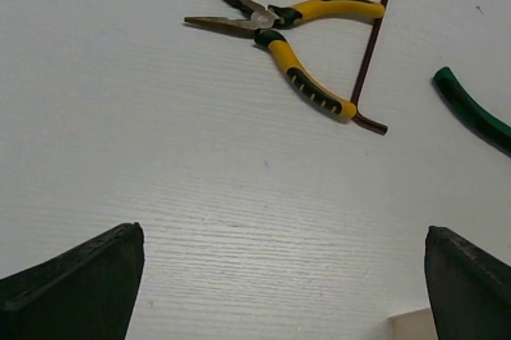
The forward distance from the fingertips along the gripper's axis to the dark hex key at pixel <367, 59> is 0.265 m.
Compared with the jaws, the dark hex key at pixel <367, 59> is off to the right.
